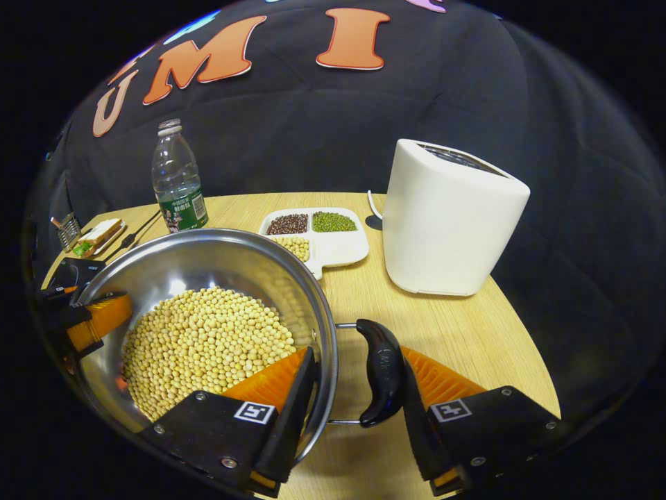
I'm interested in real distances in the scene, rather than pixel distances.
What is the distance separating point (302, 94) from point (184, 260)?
0.49m

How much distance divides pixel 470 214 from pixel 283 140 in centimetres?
48.9

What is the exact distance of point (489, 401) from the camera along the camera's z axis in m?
0.05

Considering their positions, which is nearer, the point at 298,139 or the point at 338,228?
the point at 338,228

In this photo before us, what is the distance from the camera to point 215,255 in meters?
0.21

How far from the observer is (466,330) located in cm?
18.8

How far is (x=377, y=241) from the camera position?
1.089 feet

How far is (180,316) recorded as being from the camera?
0.594 ft

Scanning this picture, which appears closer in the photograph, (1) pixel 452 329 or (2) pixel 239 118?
(1) pixel 452 329

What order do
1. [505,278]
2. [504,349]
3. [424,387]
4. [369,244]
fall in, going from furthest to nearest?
1. [505,278]
2. [369,244]
3. [504,349]
4. [424,387]

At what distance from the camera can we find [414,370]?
9.8 centimetres

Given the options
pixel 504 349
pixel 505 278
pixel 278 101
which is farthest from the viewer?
pixel 505 278

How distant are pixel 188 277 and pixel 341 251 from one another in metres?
0.20

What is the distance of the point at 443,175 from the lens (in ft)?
0.51

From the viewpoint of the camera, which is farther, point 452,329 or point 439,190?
point 452,329

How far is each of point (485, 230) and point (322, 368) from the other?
0.19 metres

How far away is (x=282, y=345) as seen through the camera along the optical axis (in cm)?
17.2

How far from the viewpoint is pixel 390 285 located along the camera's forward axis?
25.2 cm

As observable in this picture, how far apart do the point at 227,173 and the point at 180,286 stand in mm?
440

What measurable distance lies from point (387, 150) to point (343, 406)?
1.914 ft

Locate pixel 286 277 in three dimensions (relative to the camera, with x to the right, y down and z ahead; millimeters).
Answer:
(-37, 24, 173)

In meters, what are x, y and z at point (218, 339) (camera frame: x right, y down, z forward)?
(-0.107, 0.092, 0.171)

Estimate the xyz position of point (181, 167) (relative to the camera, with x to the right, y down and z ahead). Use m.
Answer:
(-0.182, -0.111, 0.202)
